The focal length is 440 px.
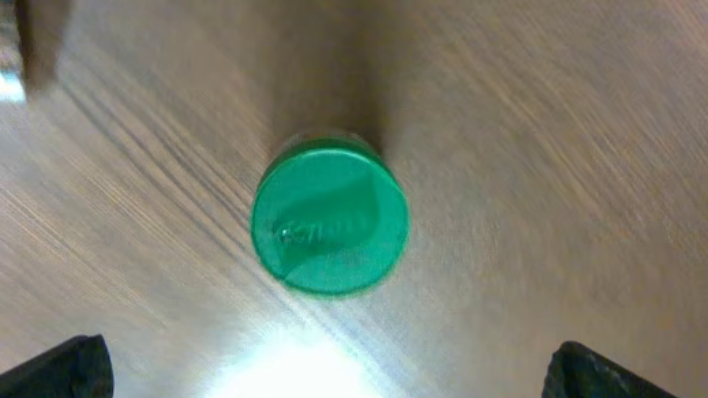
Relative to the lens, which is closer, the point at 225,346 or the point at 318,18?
the point at 318,18

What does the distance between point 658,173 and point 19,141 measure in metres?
0.380

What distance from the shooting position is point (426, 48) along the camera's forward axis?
25.0cm

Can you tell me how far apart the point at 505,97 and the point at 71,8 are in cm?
24.5

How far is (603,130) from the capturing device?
271 millimetres

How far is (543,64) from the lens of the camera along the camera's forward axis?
258mm

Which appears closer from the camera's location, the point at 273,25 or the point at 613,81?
the point at 273,25

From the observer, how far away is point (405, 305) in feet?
0.948

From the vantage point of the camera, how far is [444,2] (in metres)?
0.245

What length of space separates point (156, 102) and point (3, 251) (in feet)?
0.450

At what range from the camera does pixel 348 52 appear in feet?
0.807

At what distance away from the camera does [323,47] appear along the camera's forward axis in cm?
24.4

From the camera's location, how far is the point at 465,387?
30.9 centimetres

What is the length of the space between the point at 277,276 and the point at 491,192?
150 millimetres

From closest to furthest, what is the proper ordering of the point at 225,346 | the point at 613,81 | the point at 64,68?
the point at 64,68 < the point at 613,81 < the point at 225,346

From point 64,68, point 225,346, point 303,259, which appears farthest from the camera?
point 225,346

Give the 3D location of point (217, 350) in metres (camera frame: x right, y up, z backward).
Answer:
(-0.091, -0.101, -0.286)

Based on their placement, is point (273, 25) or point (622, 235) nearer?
point (273, 25)

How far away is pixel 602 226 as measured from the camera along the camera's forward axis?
28.7 cm

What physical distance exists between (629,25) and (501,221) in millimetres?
129

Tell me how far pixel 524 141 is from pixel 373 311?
0.140 metres

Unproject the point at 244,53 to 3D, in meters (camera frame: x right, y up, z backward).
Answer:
(-0.061, 0.080, -0.241)

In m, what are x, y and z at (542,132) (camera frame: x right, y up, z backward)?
(0.110, 0.039, -0.268)
